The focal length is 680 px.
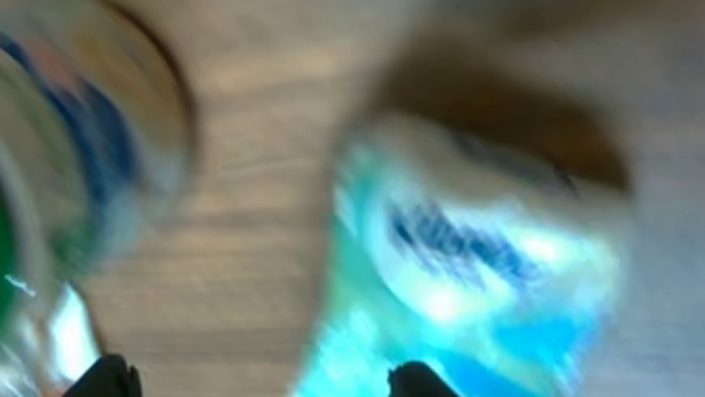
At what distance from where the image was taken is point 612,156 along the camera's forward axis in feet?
0.447

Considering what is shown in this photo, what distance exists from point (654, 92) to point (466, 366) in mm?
61

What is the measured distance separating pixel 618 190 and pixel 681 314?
3.0 centimetres

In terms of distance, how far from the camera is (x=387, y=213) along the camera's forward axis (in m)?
0.123

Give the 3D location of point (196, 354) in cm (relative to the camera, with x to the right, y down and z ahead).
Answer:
(-4.6, 4.5, 19.6)

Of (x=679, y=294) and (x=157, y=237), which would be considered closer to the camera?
(x=679, y=294)

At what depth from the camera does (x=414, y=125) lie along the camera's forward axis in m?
0.136

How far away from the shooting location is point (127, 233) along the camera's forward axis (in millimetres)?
144

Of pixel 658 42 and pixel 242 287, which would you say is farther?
pixel 242 287

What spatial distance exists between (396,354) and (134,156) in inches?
2.62

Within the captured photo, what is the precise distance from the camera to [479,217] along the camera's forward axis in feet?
0.391

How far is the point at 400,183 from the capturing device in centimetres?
12.2

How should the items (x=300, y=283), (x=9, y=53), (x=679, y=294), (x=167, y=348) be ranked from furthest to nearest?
(x=167, y=348), (x=300, y=283), (x=679, y=294), (x=9, y=53)

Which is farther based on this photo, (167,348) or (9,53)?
(167,348)

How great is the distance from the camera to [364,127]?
5.89 inches

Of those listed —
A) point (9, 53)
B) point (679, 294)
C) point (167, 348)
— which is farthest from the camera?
point (167, 348)

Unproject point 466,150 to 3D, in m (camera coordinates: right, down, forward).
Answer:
(0.021, -0.009, 0.130)

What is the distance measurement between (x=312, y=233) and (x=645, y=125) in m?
0.076

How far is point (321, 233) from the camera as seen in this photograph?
0.540 ft

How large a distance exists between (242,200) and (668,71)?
9.7 centimetres

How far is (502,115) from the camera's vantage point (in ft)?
0.456

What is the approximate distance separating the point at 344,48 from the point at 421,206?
0.139ft

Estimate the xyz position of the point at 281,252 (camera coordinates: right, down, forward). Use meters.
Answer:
(-0.018, 0.013, 0.171)
